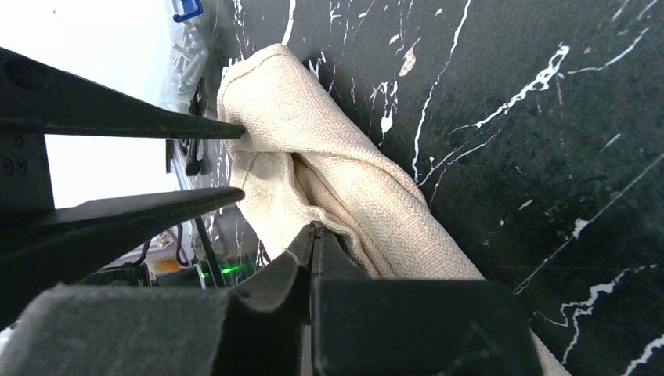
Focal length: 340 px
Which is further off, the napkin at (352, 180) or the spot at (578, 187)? napkin at (352, 180)
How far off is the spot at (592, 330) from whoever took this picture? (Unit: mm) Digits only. 76
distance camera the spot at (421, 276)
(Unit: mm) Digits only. 103
